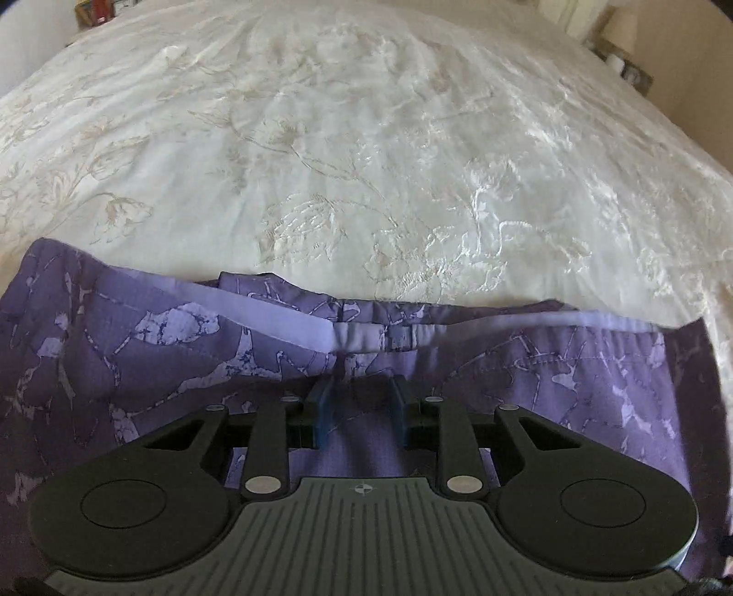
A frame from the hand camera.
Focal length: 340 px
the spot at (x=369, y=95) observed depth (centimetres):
27
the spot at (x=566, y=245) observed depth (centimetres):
21
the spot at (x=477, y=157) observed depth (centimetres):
24
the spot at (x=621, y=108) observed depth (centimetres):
42
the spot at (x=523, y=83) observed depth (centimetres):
36
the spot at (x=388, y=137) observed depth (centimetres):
23
